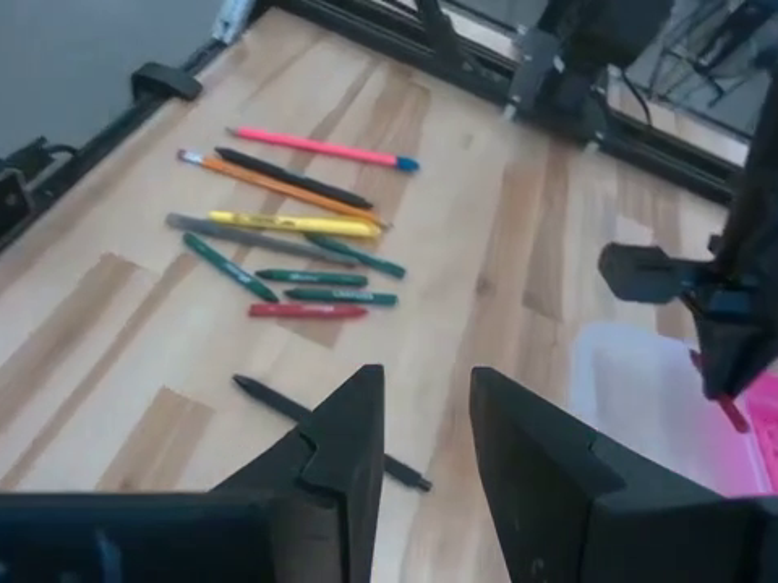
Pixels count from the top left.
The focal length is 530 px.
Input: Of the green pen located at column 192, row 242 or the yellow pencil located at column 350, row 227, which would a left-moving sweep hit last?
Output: the green pen
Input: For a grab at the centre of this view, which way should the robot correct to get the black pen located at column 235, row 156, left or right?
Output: left
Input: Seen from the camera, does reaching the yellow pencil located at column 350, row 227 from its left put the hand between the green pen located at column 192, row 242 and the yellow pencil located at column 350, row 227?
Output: yes
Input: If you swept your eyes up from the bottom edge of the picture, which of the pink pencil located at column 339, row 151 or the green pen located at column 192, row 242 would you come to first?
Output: the green pen
